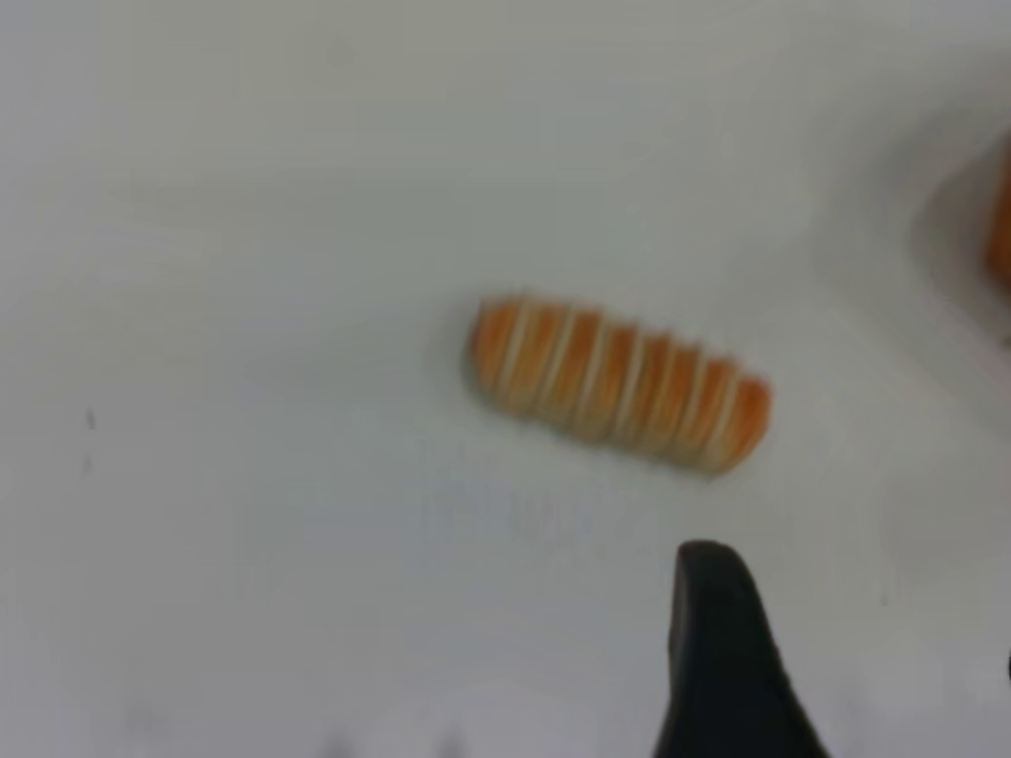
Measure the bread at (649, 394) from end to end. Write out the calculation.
Physical size: about 13.3 cm
Edge pixels: (473, 334), (763, 433)
Apparent size = sqrt((763 - 473)^2 + (433 - 334)^2) = 306 px
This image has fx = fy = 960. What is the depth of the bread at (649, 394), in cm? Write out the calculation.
Distance from the camera = focal length * physical size / apparent size = 960 * 13.3 / 306 = 41.7 cm
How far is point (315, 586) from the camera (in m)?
0.376
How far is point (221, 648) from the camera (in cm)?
35.9
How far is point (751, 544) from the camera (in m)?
0.425
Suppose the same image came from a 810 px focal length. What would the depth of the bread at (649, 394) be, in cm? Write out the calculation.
Distance from the camera = focal length * physical size / apparent size = 810 * 13.3 / 306 = 35.2 cm
